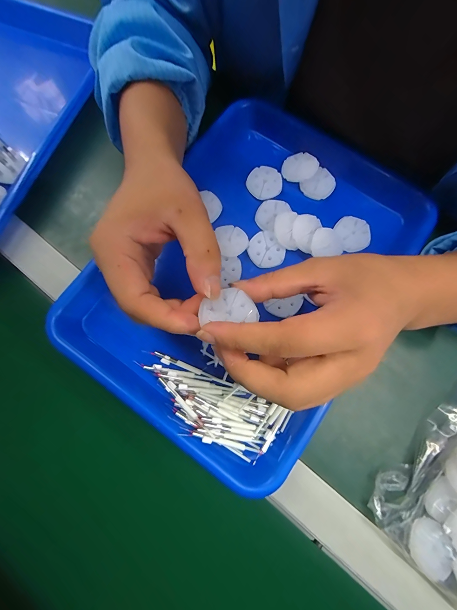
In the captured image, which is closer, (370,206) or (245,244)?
(245,244)

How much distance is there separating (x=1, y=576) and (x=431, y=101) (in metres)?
0.701

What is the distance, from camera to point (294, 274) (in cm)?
18.2

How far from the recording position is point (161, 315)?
0.551 feet

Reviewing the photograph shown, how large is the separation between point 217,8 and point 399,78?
0.184 metres

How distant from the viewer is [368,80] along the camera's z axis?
0.889 ft

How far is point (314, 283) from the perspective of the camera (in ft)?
0.584

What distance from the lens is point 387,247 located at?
285 mm

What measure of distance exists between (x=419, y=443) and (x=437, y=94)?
1.061ft

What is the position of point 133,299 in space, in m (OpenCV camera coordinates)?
(-0.058, -0.004, 0.164)

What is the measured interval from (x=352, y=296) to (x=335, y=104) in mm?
251

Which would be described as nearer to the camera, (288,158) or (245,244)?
(245,244)

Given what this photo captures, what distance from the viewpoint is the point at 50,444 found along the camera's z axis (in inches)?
16.34

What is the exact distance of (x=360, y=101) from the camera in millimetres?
280

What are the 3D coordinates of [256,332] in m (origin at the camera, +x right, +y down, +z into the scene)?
(0.016, 0.015, 0.149)

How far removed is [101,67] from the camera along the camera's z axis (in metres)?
0.227

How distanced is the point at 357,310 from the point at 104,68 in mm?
275

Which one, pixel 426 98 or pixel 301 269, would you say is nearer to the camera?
pixel 301 269

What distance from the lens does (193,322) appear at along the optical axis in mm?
173

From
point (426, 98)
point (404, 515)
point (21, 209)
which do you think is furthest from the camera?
point (21, 209)

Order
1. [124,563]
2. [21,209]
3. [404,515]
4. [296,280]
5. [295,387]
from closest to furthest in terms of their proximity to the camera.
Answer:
[295,387] → [296,280] → [404,515] → [21,209] → [124,563]

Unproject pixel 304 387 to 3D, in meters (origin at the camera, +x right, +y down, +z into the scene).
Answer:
(0.042, 0.045, 0.148)

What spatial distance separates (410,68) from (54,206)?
39.0 centimetres
